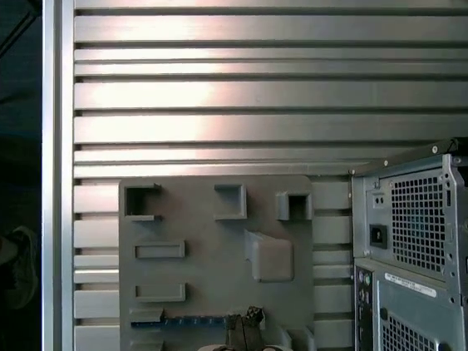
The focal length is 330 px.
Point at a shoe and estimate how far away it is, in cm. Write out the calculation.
Location: (19, 294)
Edge pixels: (19, 227), (21, 308)
Size in the image = √((21 − 19)² + (308 − 227)²) = 81 px
Real size ≈ 28.3 cm
Distance from the camera = focal length × real size ÷ size in the image = 330 × 28.3 ÷ 81 = 115.3 cm
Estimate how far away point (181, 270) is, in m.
0.37
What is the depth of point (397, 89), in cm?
38.4
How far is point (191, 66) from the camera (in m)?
0.38
